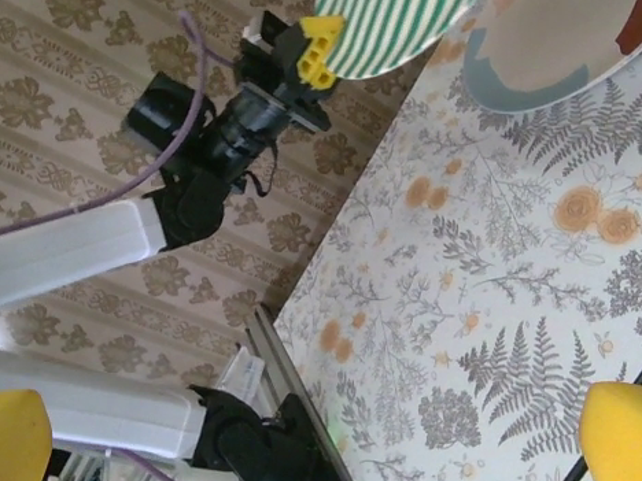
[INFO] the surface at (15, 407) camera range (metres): 0.086
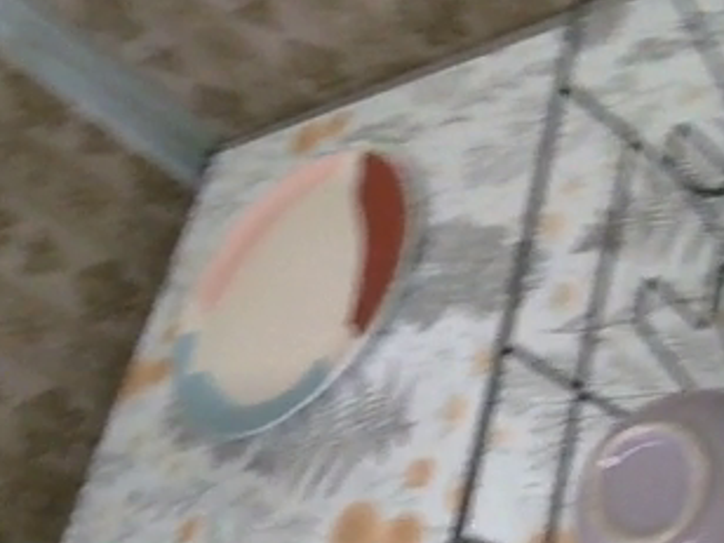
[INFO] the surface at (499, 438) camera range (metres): 0.513
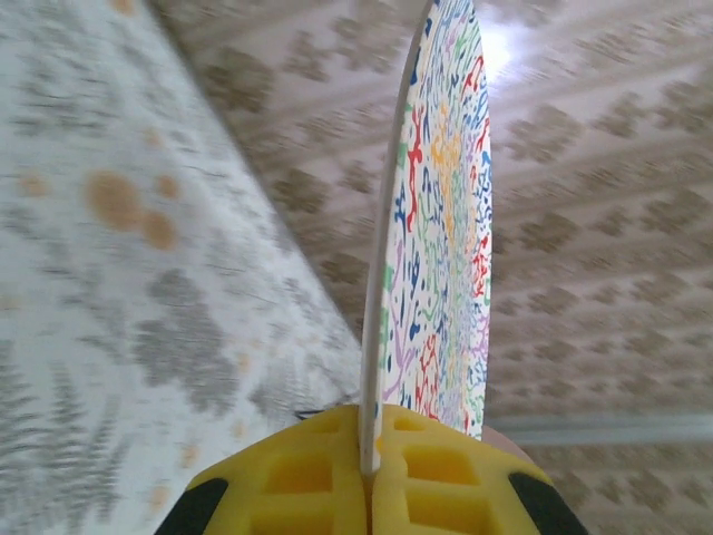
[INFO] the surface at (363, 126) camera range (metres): 0.448
